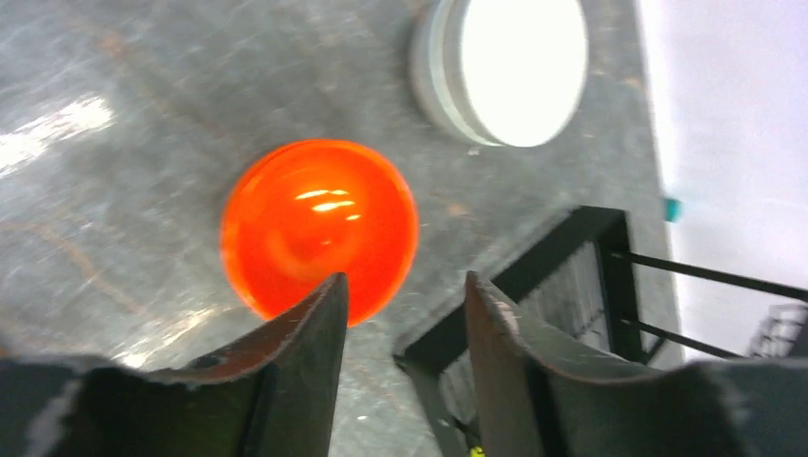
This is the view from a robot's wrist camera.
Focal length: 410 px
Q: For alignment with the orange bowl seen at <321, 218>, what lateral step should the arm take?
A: 2.1 inches left
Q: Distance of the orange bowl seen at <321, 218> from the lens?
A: 10.4 inches
